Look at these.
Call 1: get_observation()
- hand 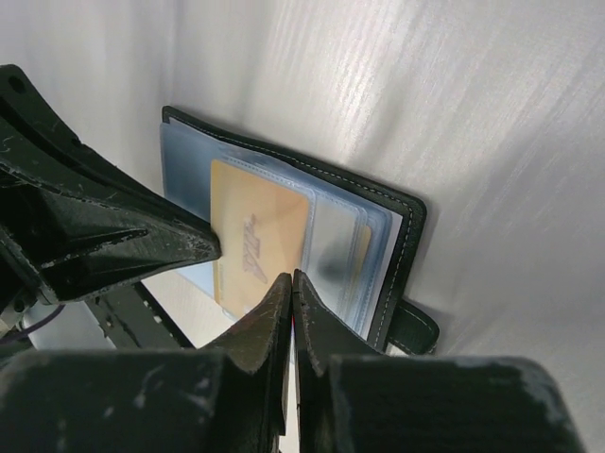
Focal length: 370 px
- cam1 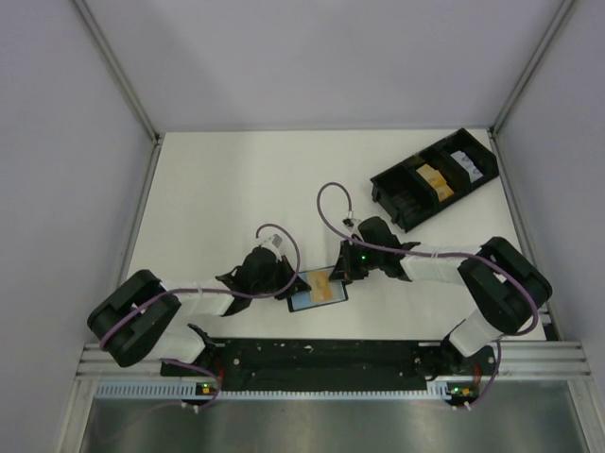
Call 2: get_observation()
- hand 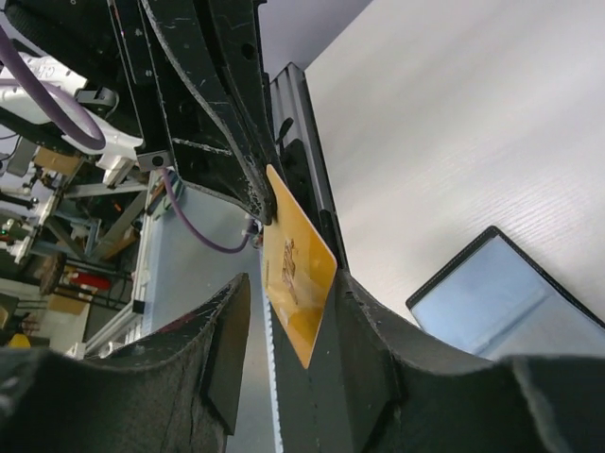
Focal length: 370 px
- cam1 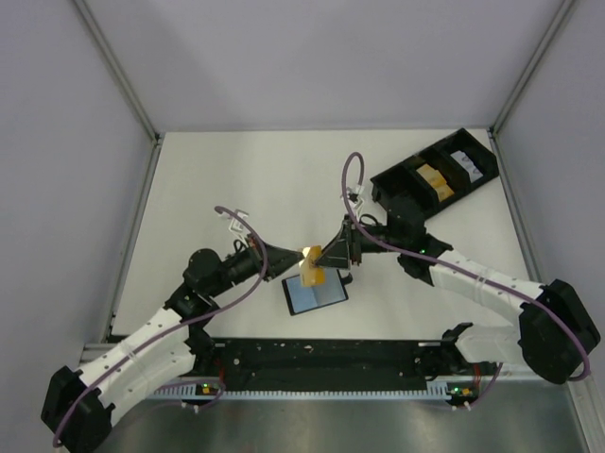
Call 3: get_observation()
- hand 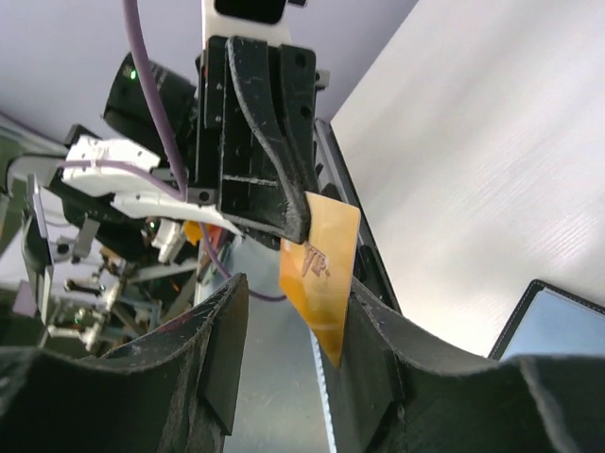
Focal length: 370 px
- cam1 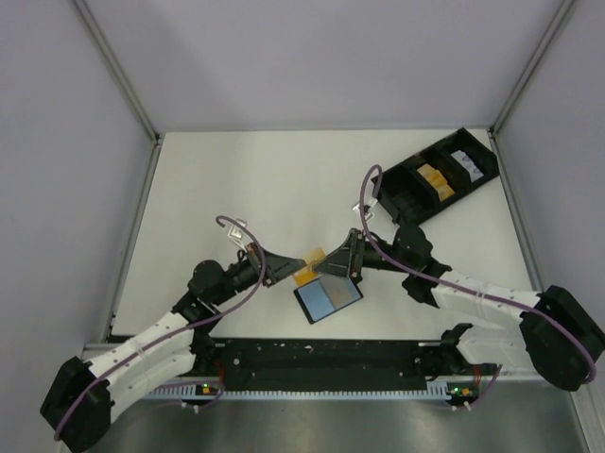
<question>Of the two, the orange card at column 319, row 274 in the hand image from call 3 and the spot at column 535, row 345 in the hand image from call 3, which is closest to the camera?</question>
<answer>the orange card at column 319, row 274 in the hand image from call 3</answer>
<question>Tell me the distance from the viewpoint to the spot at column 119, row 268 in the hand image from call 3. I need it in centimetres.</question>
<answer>285.9 cm</answer>
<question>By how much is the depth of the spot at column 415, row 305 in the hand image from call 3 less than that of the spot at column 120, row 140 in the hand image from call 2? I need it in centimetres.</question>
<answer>8.7 cm</answer>
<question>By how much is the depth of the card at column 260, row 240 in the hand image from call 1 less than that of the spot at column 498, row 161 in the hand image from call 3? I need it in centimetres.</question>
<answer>16.8 cm</answer>
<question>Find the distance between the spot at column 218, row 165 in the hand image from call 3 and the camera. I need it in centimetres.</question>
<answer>22.5 cm</answer>
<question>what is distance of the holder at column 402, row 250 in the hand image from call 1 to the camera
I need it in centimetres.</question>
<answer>12.8 cm</answer>
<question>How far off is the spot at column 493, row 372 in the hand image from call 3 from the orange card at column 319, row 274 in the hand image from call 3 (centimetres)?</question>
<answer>10.4 cm</answer>
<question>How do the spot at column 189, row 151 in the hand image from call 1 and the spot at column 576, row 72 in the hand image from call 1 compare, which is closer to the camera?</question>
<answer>the spot at column 576, row 72 in the hand image from call 1</answer>
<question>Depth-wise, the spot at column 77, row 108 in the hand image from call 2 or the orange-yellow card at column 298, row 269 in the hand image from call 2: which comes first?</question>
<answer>the orange-yellow card at column 298, row 269 in the hand image from call 2</answer>
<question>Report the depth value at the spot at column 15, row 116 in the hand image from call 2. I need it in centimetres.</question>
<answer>42.1 cm</answer>
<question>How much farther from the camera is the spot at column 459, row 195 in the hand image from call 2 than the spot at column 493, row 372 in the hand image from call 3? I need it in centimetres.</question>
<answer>30.5 cm</answer>
